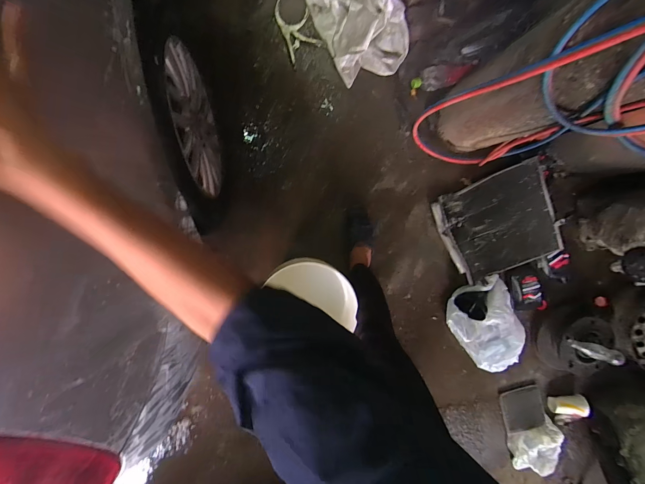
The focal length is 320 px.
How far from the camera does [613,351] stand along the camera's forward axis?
3.883ft

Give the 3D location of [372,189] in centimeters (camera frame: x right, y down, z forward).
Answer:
(19.3, -20.2, 121.8)

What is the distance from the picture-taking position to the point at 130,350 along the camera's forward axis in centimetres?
43.3

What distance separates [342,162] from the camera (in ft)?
3.881

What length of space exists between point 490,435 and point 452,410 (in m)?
0.185

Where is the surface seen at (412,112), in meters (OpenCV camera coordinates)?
(0.323, -0.467, 1.141)

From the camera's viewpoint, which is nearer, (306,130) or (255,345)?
(255,345)

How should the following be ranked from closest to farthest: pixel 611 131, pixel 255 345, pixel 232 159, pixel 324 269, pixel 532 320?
1. pixel 255 345
2. pixel 611 131
3. pixel 324 269
4. pixel 232 159
5. pixel 532 320

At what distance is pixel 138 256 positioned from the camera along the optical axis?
28.7 centimetres

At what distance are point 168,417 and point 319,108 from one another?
1.028 metres

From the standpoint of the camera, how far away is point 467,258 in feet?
4.153

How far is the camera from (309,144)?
46.19 inches

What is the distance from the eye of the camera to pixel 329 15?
1.098 metres

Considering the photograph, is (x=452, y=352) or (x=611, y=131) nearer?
(x=611, y=131)

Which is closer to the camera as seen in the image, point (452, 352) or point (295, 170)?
point (295, 170)

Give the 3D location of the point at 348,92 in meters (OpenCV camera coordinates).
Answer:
(0.093, -0.544, 1.150)

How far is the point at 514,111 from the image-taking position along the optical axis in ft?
2.659

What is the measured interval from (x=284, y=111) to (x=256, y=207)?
0.363m

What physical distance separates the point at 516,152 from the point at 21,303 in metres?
1.220

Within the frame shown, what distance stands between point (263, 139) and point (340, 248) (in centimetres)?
49.3

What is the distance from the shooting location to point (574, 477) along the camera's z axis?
1.262 meters

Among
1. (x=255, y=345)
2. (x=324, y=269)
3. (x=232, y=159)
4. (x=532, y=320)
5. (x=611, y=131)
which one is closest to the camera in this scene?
(x=255, y=345)

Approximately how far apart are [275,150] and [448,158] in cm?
64.1
